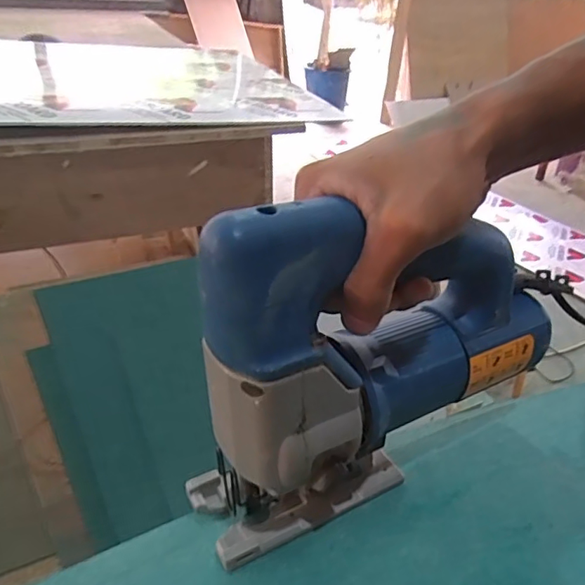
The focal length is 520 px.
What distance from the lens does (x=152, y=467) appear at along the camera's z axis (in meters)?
1.084

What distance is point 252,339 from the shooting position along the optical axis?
9.39 inches

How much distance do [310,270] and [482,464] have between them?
229 mm

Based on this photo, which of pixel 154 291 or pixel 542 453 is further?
pixel 154 291

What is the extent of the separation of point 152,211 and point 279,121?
31.3 centimetres

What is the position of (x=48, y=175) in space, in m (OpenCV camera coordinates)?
(-0.417, -0.196, 0.987)

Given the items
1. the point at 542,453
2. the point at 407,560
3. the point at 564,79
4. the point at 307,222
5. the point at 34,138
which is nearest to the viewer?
the point at 307,222

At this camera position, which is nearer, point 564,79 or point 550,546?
point 564,79

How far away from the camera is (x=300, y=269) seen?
241mm

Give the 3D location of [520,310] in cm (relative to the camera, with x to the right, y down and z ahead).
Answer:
(16.4, 1.3, 36.3)

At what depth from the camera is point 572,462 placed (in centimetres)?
37.0

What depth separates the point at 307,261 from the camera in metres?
0.242

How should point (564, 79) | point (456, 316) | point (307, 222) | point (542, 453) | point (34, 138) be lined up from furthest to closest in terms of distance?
point (34, 138), point (542, 453), point (456, 316), point (564, 79), point (307, 222)

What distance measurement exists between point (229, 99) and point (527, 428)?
1217mm

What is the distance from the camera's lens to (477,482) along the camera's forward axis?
355 mm

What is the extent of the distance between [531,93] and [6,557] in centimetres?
122.0

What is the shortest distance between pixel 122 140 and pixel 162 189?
111 millimetres

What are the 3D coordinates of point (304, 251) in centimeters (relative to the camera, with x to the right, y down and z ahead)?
(0.6, -1.8, 24.2)

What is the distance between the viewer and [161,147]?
104.1 cm

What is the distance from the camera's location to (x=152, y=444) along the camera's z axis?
108.8 cm

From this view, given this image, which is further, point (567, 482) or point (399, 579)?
point (567, 482)

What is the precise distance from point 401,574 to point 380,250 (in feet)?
0.651

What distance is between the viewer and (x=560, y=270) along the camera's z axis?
7.751 feet
